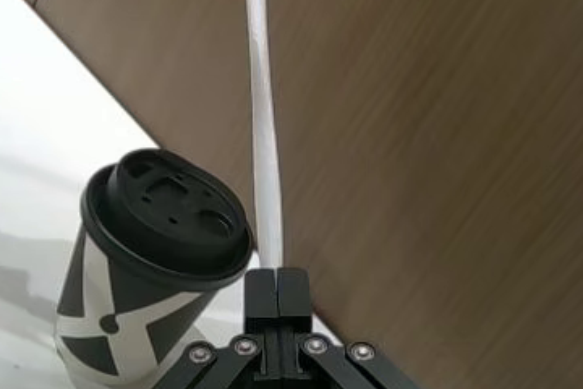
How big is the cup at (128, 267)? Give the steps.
Physical span: about 12.3 cm
Endpoints: (56, 349), (211, 175)
Span in pixels = sqrt((211 - 56)^2 + (349 - 175)^2) = 233 px
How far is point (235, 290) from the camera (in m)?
0.455
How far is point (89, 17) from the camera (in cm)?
65.4
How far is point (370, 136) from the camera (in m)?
0.442
